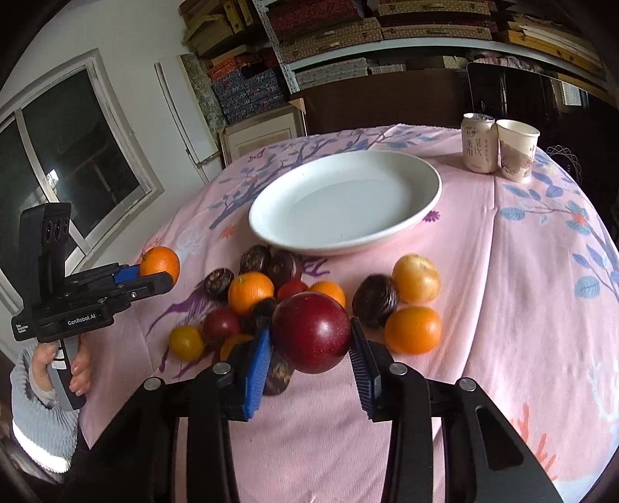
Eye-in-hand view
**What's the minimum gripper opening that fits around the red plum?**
Around 36 mm.

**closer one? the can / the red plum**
The red plum.

